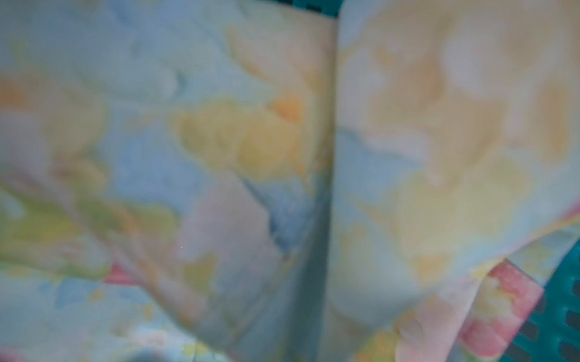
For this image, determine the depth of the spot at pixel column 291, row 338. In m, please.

0.065

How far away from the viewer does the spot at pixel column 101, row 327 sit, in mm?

85

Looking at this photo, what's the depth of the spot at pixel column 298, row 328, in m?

0.065

